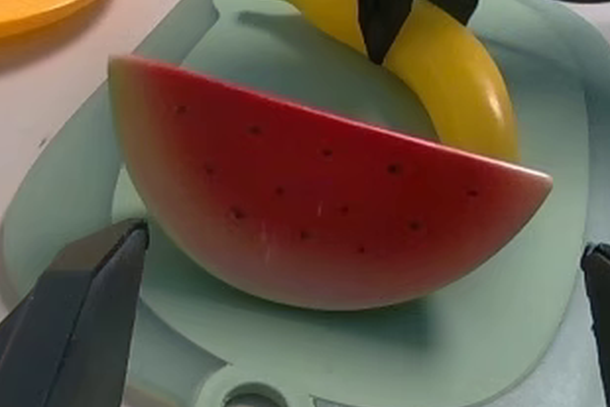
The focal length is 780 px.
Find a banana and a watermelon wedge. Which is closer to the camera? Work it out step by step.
Banana: at (443, 63), depth ≈ 32.4 cm
Watermelon wedge: at (311, 207), depth ≈ 21.8 cm
Depths: 21.8 < 32.4
Answer: watermelon wedge
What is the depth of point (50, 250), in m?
0.241
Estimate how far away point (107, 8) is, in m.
0.356
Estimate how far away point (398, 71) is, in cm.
34.4
